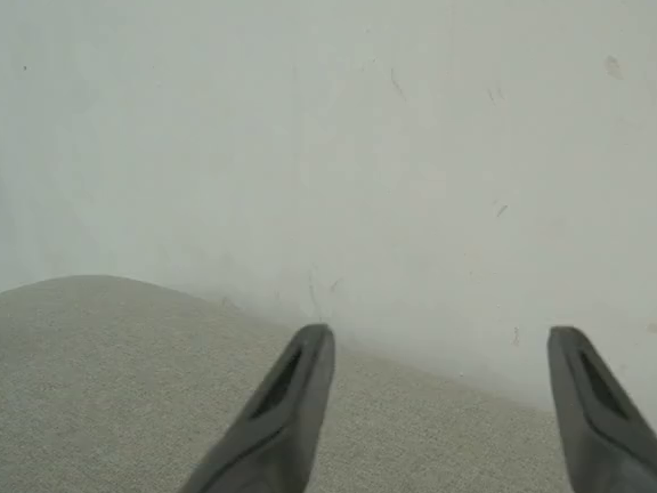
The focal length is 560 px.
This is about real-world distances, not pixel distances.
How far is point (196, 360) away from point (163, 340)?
0.164 ft

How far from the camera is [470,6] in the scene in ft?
1.495

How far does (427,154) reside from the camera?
52.4cm

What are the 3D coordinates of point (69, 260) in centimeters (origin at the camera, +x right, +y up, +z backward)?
(-39.7, -2.4, -96.7)

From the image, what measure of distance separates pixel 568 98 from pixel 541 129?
0.033m

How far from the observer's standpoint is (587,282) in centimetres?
46.1

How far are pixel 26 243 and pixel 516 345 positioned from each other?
84.3 cm

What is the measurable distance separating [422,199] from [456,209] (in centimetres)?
3.7

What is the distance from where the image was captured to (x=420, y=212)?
550 mm

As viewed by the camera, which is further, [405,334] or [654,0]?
[405,334]

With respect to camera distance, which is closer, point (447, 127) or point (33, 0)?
point (447, 127)

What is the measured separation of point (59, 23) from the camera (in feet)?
2.585

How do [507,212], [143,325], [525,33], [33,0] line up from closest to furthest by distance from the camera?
1. [525,33]
2. [507,212]
3. [143,325]
4. [33,0]

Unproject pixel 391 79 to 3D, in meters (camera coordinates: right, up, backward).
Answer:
(0.059, 0.154, -0.523)

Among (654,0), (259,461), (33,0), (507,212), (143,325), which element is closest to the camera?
(259,461)

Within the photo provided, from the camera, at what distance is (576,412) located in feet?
0.250

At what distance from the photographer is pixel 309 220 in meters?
0.644

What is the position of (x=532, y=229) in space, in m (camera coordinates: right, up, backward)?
(0.180, 0.015, -0.480)

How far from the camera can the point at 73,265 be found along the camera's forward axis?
0.964 m

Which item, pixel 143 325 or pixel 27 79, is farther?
pixel 27 79

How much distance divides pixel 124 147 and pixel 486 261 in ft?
1.668

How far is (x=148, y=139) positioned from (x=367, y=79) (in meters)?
0.339

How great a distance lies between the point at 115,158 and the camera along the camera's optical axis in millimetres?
812
